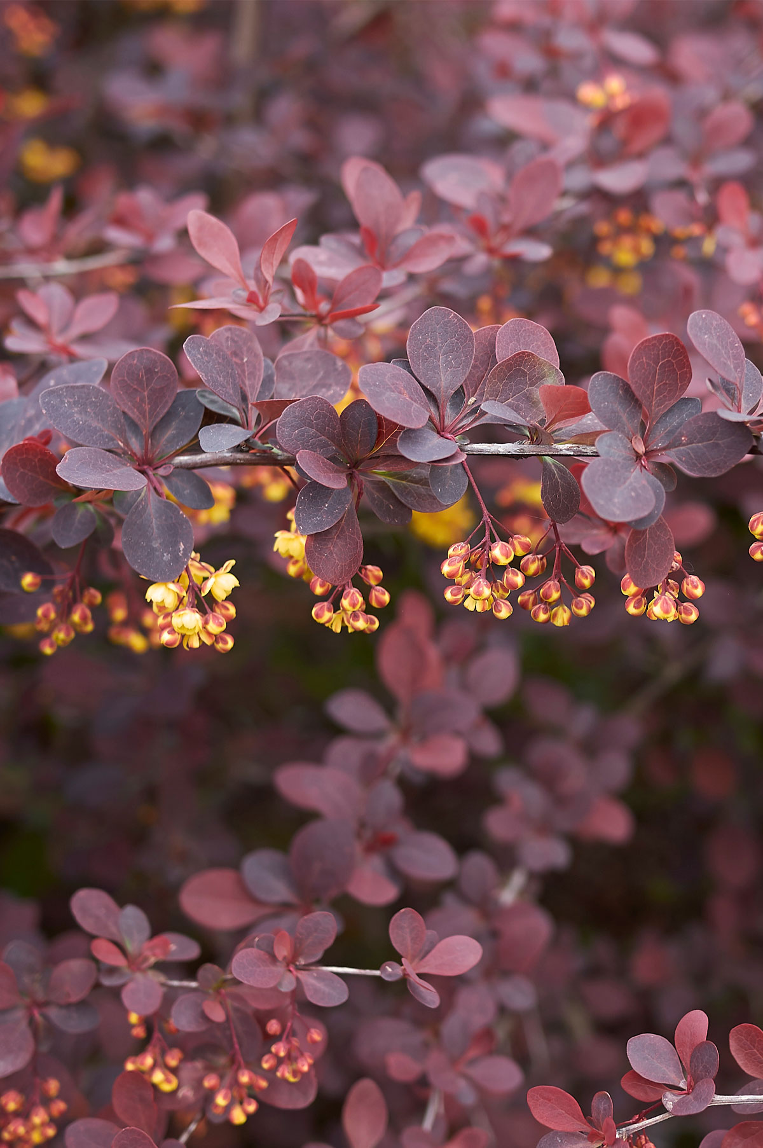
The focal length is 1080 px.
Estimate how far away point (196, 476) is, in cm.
22.4
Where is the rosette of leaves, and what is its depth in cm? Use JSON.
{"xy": [652, 449], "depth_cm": 21.1}
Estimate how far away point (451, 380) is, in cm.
21.1
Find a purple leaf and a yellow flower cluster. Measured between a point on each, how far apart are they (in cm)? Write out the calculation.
Purple leaf: at (440, 352), depth ≈ 21.1 cm
Yellow flower cluster: at (187, 611), depth ≈ 20.9 cm
Difference in the image plane ≈ 7.0 cm
Depth difference = 21.1 − 20.9 = 0.2 cm
Straight-line distance = √(difference in the image plane² + depth difference²) = √(7.0² + 0.2²) = 7.0 cm
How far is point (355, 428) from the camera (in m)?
0.21
